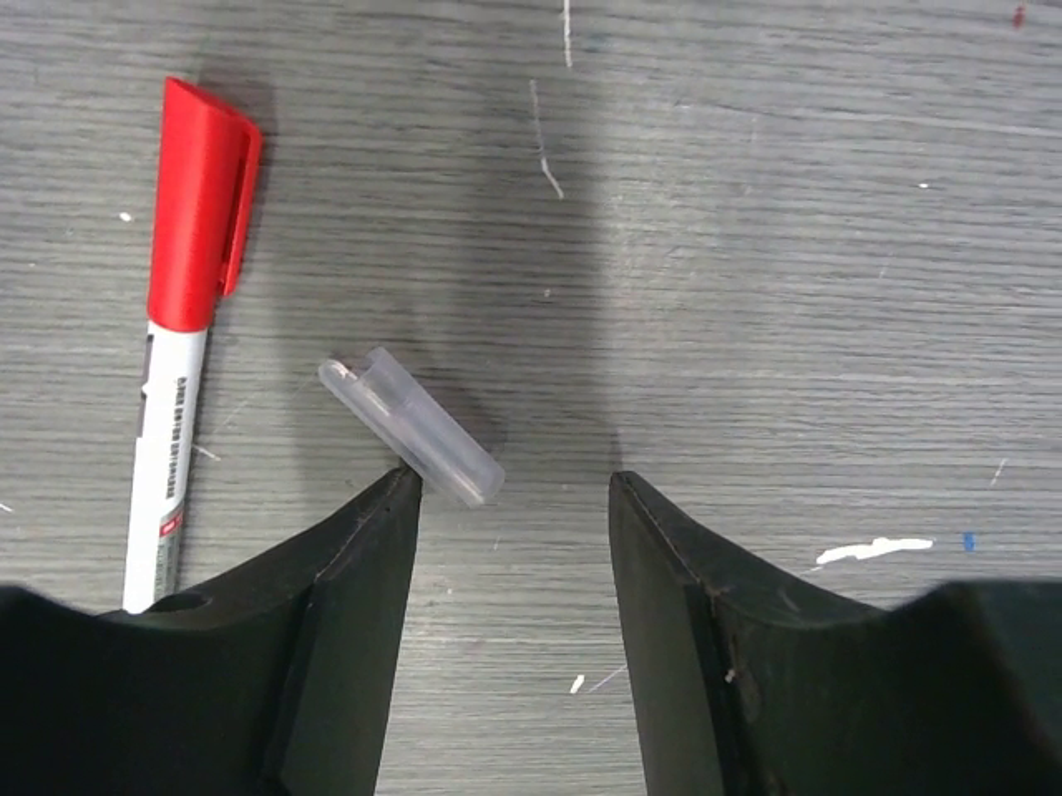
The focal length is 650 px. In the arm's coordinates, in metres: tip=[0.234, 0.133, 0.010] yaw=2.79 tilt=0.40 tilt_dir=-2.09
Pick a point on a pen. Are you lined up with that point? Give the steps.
Pen: at (211, 145)
Going straight down, the gripper lands at: (512, 476)
Error right in the picture ≈ -0.048 m
Error up in the picture ≈ 0.074 m
Picture right, in the arm's axes = (cos(yaw), sin(yaw)) = (cos(2.79), sin(2.79)) = (-0.939, 0.344)
Picture up, in the arm's axes = (-sin(yaw), cos(yaw)) = (-0.344, -0.939)
Move = error right · picture right + error up · picture up = -0.048 · (-0.939, 0.344) + 0.074 · (-0.344, -0.939) = (0.020, -0.086) m
New position = tip + move = (0.234, 0.133) + (0.020, -0.086) = (0.254, 0.047) m
Distance to move = √(0.020² + (-0.086)²) = 0.088 m
Lined up (within 0.02 m)? 0.088 ≥ 0.02, so no
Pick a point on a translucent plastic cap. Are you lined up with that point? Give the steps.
Translucent plastic cap: at (382, 393)
Going straight down, the gripper lands at: (512, 476)
Error right in the picture ≈ -0.028 m
Error up in the picture ≈ 0.023 m
Picture right, in the arm's axes = (cos(yaw), sin(yaw)) = (cos(2.79), sin(2.79)) = (-0.939, 0.344)
Picture up, in the arm's axes = (-sin(yaw), cos(yaw)) = (-0.344, -0.939)
Move = error right · picture right + error up · picture up = -0.028 · (-0.939, 0.344) + 0.023 · (-0.344, -0.939) = (0.018, -0.031) m
New position = tip + move = (0.234, 0.133) + (0.018, -0.031) = (0.252, 0.102) m
Distance to move = √(0.018² + (-0.031)²) = 0.036 m
Lined up (within 0.02 m)? 0.036 ≥ 0.02, so no
